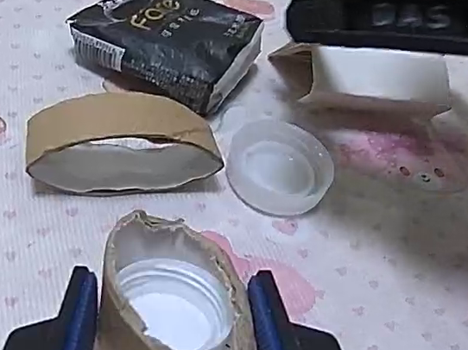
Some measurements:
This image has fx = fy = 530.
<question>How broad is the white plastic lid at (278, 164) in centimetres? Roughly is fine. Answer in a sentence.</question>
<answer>I'd say 4 centimetres.</answer>
